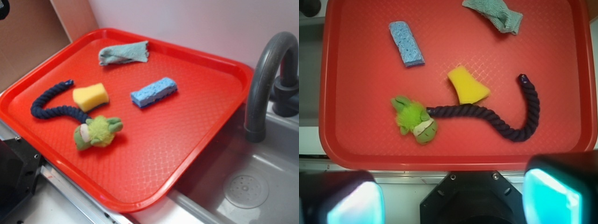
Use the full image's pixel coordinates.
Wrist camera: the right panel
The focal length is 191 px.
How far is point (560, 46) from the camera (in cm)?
28.3
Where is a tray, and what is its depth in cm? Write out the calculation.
Position in the image: (366, 92)
Edge pixels: (321, 70), (593, 70)
Apparent size = 593 - 321 = 272 px
True size ~ 39.4 cm
Depth = focal length * true size / apparent size = 191 * 39.4 / 272 = 27.7 cm
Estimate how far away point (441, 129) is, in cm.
26.5
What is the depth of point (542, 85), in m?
0.277
